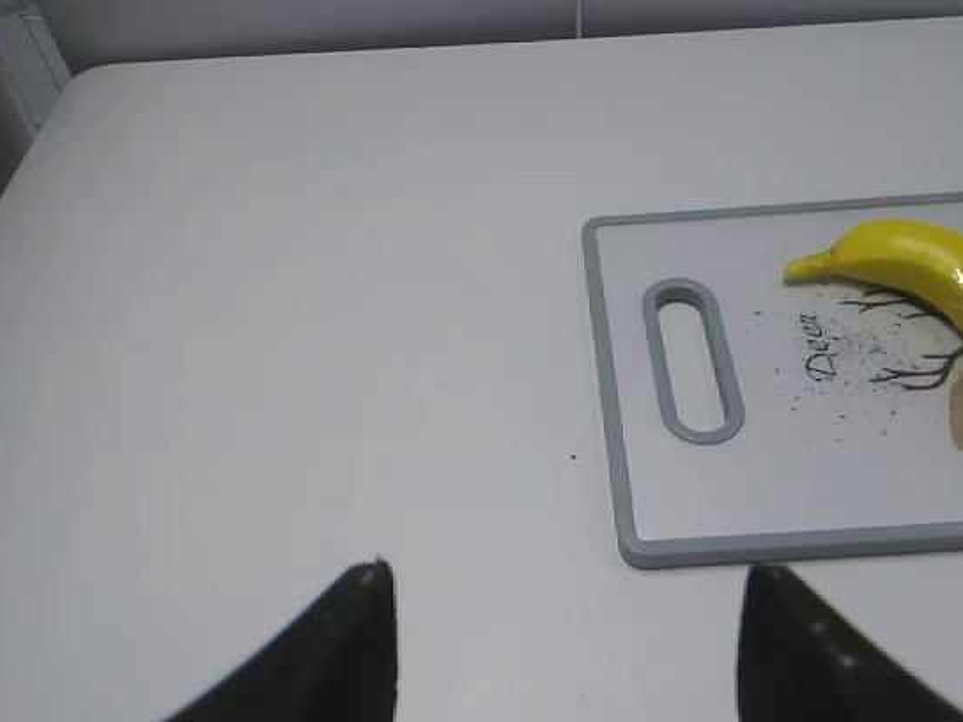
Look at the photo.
How far in front of the end effector tip, along its axis, is the grey-rimmed white cutting board @ (839, 455)? -> 26.0 cm
Robot, how far forward along the tool axis is the plastic banana @ (926, 261) from your fingertips? -> 33.1 cm
Which direction and how far sideways to align the fingertips with the plastic banana @ (926, 261)? -> 18.2 cm right
The grey-rimmed white cutting board @ (839, 455) sits on which side of the fingers, left or right? -> right
